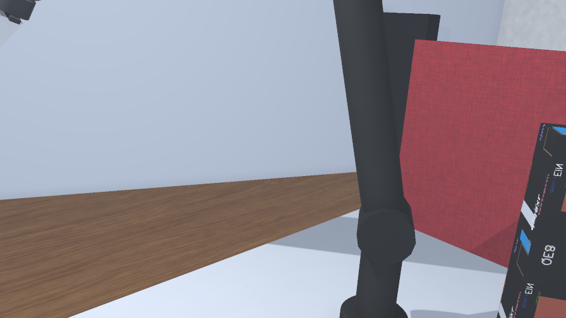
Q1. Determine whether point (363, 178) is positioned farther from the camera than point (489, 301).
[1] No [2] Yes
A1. [1] No

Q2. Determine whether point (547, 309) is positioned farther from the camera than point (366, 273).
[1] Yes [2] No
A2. [2] No

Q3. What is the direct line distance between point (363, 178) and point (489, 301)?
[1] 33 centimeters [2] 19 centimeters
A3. [1] 33 centimeters

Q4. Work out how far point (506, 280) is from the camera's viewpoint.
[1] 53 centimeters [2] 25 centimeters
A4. [1] 53 centimeters

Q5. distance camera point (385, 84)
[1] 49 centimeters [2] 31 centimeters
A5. [1] 49 centimeters

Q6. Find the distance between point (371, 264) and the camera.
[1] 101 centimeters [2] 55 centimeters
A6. [2] 55 centimeters

